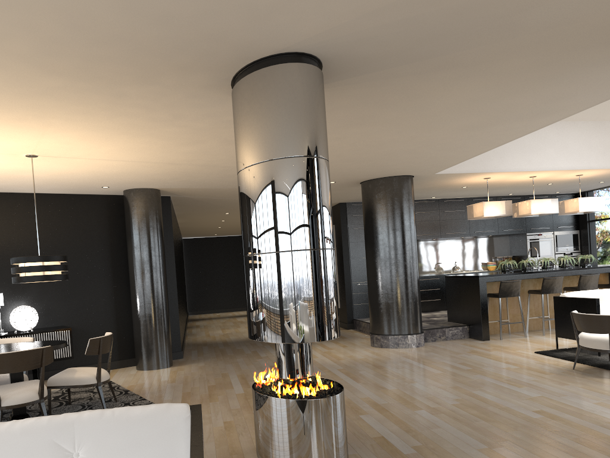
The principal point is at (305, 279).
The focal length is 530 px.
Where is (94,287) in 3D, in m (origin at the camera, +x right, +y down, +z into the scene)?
(-3.24, 0.13, 8.10)

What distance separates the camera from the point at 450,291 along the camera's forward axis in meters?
9.54

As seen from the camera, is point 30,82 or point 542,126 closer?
point 30,82

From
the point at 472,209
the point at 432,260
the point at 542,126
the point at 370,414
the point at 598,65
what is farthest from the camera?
the point at 432,260

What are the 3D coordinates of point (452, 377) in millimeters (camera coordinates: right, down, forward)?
(1711, 1133, 6102)

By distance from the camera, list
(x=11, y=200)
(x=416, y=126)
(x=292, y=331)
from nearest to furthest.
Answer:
(x=292, y=331) < (x=416, y=126) < (x=11, y=200)

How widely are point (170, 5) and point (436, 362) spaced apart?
18.3 feet

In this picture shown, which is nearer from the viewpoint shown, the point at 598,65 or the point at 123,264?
the point at 598,65

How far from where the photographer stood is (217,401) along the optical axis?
5.69m

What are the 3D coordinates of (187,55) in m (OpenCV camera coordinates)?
(-0.73, -1.39, 3.26)

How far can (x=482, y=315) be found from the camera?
8.55m

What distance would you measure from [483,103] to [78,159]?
13.9 feet

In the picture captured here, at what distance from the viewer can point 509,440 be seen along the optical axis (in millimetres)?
3890

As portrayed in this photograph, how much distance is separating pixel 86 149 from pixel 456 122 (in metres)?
3.79

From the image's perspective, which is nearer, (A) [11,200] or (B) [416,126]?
(B) [416,126]

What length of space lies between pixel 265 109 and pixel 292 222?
75 centimetres

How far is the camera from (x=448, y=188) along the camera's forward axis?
1015 centimetres

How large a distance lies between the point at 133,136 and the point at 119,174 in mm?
1873

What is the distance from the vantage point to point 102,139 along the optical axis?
16.6 feet

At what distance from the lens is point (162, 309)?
801 cm

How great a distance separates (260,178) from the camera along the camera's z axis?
3.45 meters

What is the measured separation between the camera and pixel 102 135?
4.90 meters

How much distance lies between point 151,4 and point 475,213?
7500 millimetres
